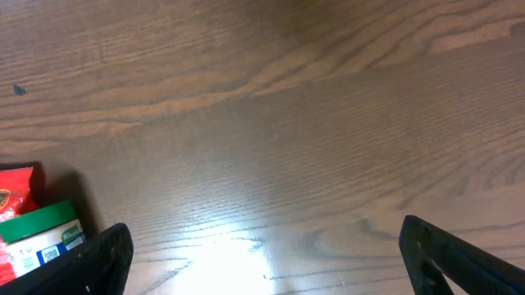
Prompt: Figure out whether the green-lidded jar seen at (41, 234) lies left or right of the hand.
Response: Left

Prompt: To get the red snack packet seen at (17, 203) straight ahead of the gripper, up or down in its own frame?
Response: Down

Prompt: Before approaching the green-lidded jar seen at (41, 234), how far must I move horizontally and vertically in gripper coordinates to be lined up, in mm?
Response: 229 mm left; 127 mm down

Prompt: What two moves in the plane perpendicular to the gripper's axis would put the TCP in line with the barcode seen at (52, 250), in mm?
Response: 219 mm left; 142 mm down

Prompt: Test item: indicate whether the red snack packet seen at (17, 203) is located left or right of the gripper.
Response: Left

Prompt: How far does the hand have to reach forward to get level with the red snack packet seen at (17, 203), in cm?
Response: 17.6 cm

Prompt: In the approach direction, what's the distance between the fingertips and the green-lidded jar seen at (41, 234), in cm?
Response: 13.8 cm

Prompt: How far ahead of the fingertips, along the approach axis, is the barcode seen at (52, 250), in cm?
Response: 13.2 cm

